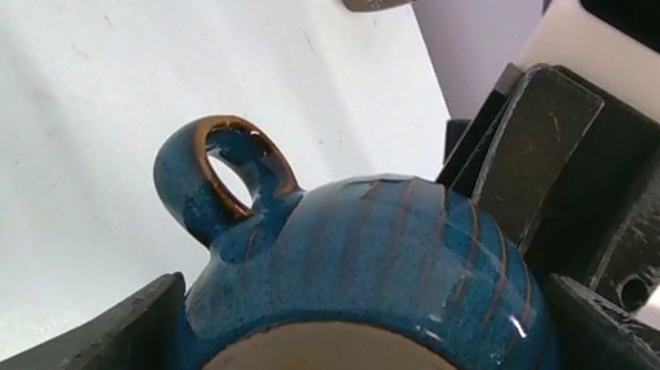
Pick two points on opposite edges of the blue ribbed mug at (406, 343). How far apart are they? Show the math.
True size ≈ 7.4 cm
Edges: (169, 354), (553, 337)
Apparent size = √((553 − 169)² + (354 − 337)²) = 384 px
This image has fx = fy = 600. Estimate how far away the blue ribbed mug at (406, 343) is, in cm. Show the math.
Depth = focal length × true size / apparent size = 600 × 7.4 / 384 = 11.6 cm
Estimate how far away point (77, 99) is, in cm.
45.2
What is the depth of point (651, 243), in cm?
16.6
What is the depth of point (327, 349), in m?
0.104
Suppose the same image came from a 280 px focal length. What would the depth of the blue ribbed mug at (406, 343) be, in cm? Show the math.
Depth = focal length × true size / apparent size = 280 × 7.4 / 384 = 5.4 cm
